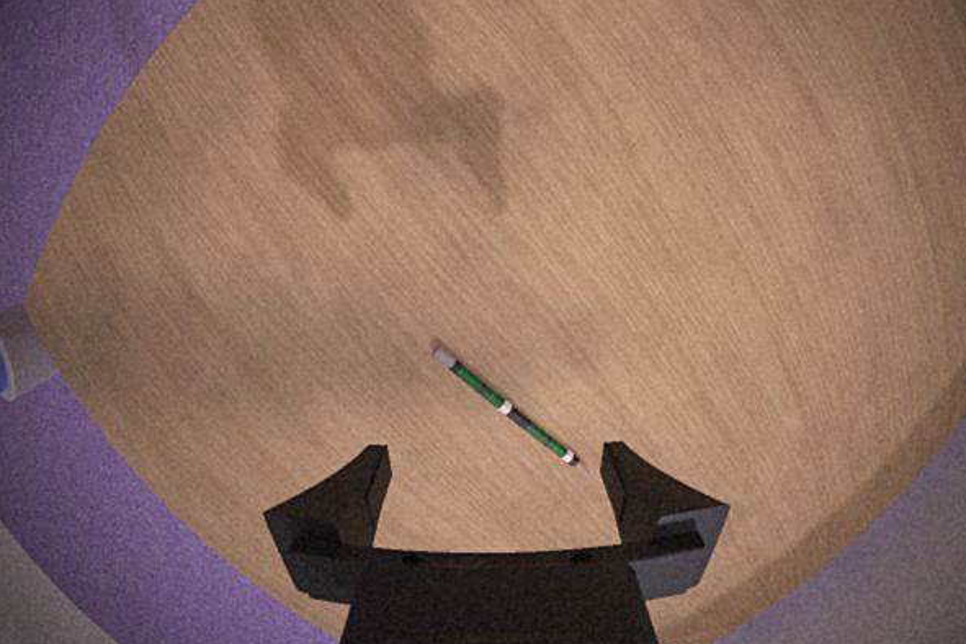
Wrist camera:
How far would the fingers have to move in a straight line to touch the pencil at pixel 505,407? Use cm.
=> 9.7 cm.
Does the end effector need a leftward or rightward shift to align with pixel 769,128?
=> Right.
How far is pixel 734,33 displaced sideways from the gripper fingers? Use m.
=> 0.135 m right.
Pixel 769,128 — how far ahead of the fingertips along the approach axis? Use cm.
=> 10.1 cm.
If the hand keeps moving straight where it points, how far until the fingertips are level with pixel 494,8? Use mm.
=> 98 mm.
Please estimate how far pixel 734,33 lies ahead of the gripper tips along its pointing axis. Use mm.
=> 100 mm.
